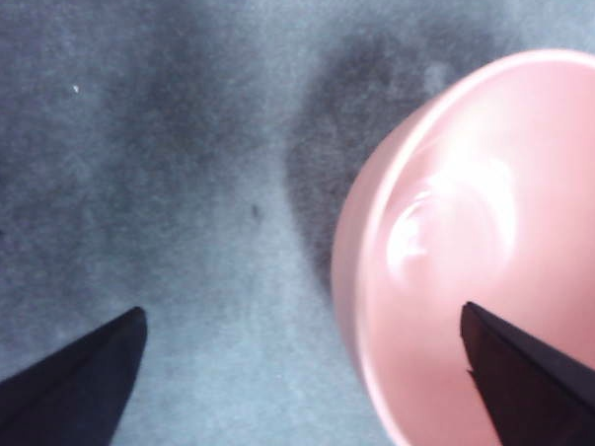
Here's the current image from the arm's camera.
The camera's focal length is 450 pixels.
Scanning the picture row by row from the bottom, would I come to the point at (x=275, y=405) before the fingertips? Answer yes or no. yes
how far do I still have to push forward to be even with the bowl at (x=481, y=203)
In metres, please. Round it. 0.05
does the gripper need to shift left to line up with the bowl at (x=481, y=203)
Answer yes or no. no
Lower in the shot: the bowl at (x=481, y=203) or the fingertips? the fingertips
